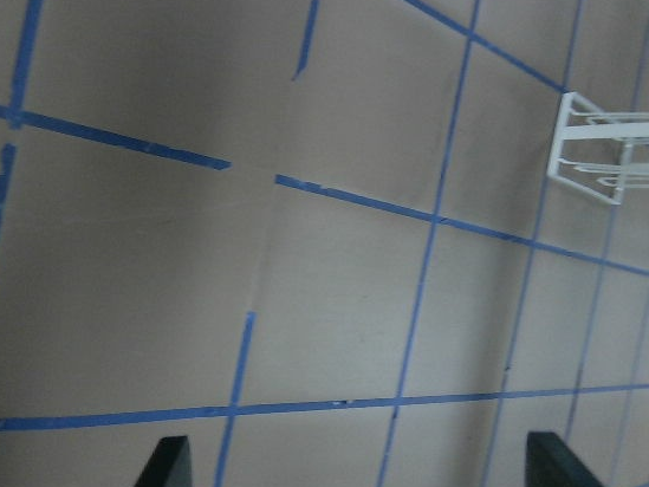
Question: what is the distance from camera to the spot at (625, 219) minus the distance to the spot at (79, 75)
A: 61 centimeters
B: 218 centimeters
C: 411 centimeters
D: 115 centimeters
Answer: A

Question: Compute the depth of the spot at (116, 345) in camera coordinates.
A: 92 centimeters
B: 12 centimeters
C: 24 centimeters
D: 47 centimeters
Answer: D

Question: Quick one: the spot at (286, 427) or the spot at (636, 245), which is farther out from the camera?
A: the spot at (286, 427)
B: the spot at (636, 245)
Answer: B

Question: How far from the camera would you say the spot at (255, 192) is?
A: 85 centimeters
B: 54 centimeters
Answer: B

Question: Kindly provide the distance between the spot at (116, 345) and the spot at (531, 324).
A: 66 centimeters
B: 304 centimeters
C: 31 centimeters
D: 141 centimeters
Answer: A

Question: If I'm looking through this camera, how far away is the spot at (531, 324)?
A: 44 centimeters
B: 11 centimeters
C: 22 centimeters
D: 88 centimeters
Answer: D

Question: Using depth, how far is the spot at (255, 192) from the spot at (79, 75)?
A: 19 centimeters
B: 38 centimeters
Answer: A

